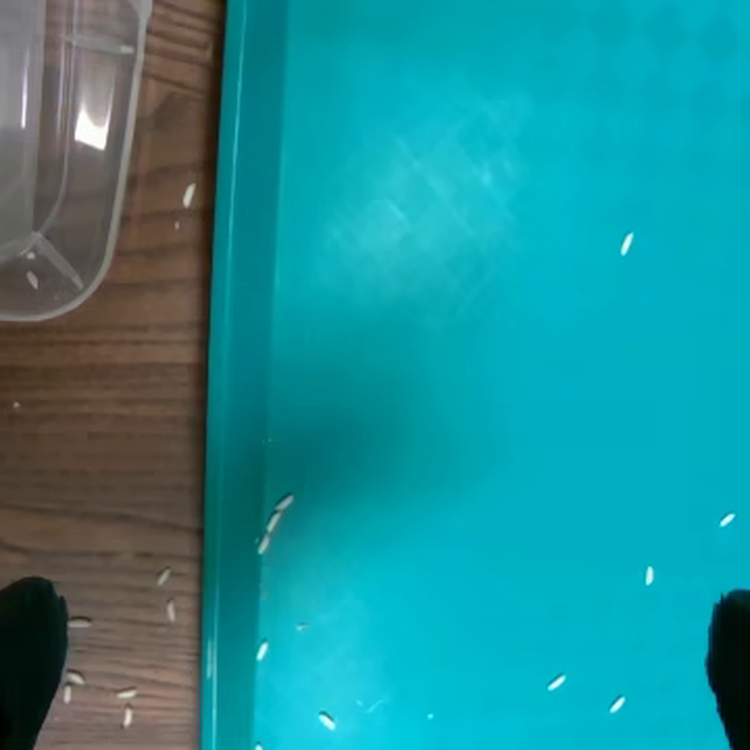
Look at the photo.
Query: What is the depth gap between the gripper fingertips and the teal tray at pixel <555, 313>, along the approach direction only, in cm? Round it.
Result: 13 cm.
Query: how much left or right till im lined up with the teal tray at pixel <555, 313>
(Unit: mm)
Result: Probably 52 mm to the right.
